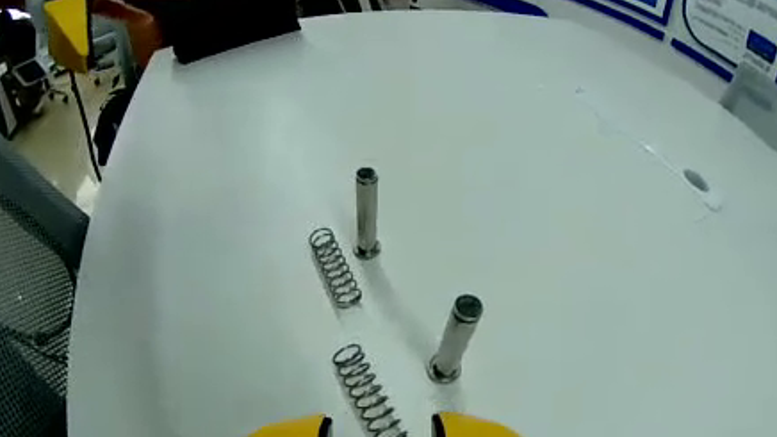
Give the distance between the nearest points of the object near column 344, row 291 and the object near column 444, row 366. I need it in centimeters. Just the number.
5

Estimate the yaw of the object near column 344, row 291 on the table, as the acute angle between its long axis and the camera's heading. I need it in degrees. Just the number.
28

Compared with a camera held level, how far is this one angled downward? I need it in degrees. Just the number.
43

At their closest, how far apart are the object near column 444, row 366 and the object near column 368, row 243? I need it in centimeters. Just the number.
8

